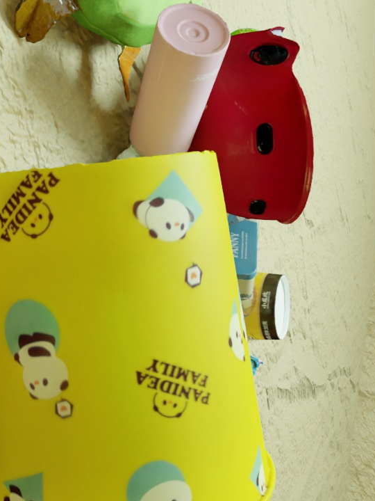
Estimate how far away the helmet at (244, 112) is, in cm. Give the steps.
Opposite edges: (251, 31), (251, 218)
Physical size ~ 21.2 cm
Size in pixels = 218 - 31 = 187 px
Focal length ~ 640 px
Distance = focal length * physical size / size in pixels = 640 * 21.2 / 187 = 72.6 cm
